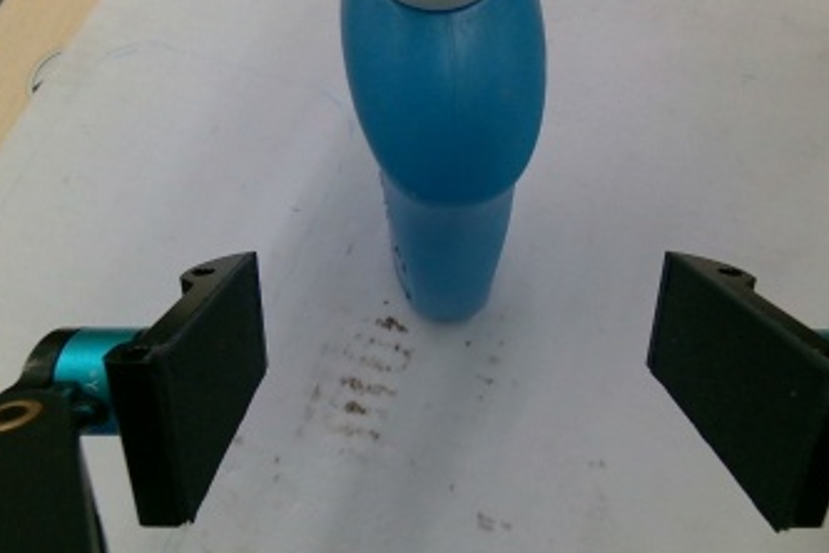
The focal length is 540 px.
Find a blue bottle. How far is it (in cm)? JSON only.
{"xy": [441, 36], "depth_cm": 12.5}
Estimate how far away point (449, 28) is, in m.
0.124
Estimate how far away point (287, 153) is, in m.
0.311
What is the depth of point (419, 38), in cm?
12.6
